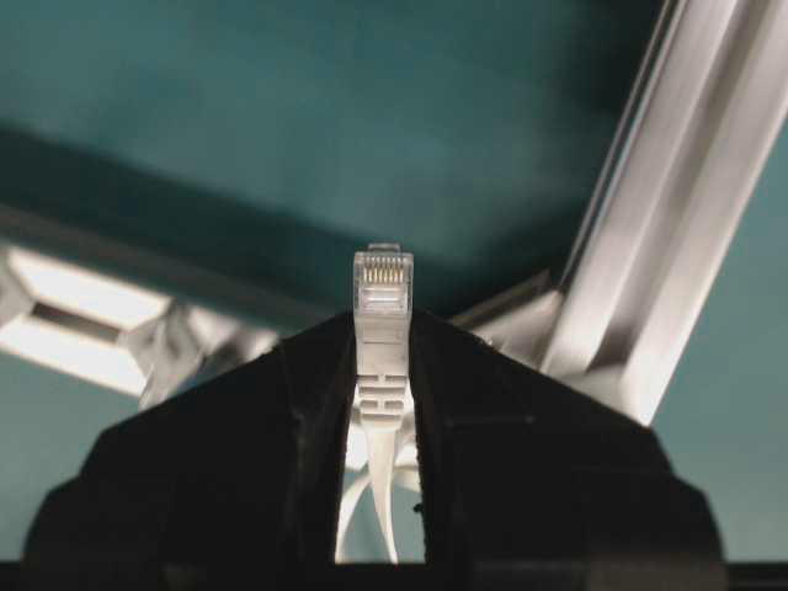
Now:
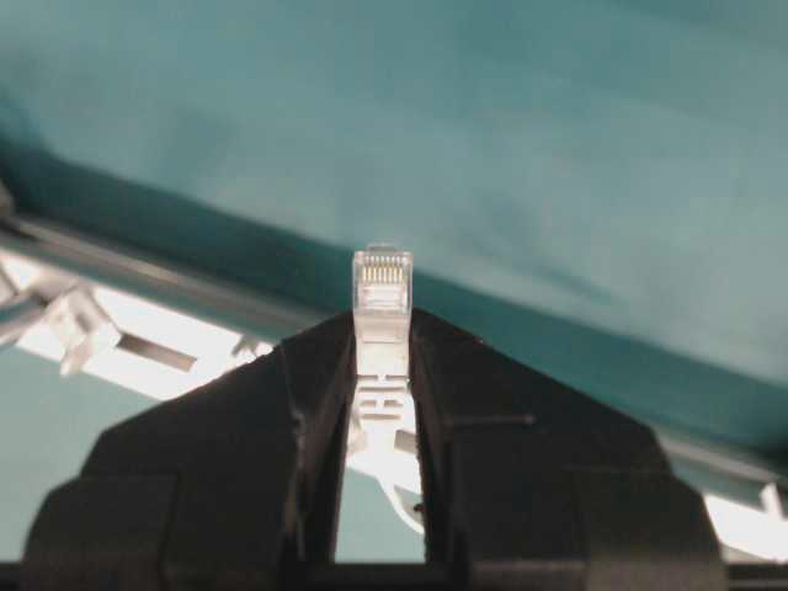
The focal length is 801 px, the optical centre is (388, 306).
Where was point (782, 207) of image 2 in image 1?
[393, 78]
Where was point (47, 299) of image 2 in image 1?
out of view
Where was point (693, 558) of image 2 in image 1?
on the gripper
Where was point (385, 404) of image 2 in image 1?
moved
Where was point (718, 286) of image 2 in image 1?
[347, 156]
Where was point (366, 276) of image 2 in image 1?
moved
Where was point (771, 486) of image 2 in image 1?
hidden
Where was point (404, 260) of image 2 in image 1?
moved
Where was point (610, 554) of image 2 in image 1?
on the gripper
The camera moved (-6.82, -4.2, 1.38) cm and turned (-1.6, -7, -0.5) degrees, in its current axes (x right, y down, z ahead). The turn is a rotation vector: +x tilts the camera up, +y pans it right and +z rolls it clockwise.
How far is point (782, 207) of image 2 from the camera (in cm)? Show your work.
Same point in image 1: (393, 78)
Lens distortion: small
Without the rotation = (393, 78) rotated by (1.6, 7, 0.5) degrees = (494, 52)
Disparity in x = 494 − 782 = -288 px
Pixels from centre = 494 − 388 = 106 px
Depth = (focal length × move right − pixels from centre × move ahead) / disparity = (801 × (-6.82) − 106 × 1.38) / (-288) = (-5462.82 − 146.28) / (-288) = -5609.1 / (-288) = 19.5 cm
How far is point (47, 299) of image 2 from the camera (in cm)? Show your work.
Same point in image 1: out of view, so can't triangulate
Estimated depth ≈ 23.2 cm
